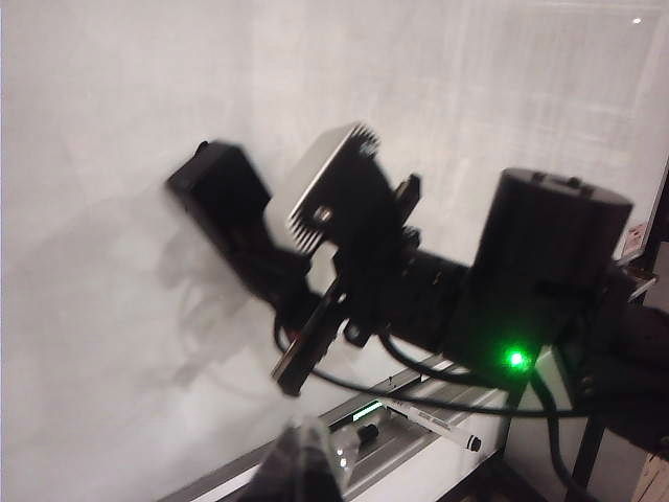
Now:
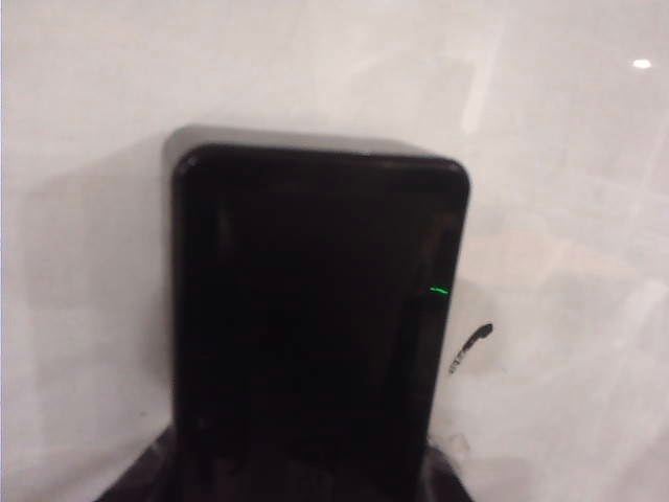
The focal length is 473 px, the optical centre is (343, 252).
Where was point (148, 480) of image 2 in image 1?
on the gripper
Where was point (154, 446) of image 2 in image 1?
on the gripper
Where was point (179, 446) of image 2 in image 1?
on the gripper
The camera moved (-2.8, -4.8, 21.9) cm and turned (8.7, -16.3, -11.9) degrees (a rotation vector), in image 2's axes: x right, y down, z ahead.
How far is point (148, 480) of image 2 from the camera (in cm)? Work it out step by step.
Same point in image 1: it moves with the camera, so can't triangulate
Depth by eye ≈ 7.8 cm
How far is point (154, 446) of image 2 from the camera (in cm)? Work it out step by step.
Same point in image 1: it moves with the camera, so can't triangulate
Depth by eye ≈ 8.6 cm
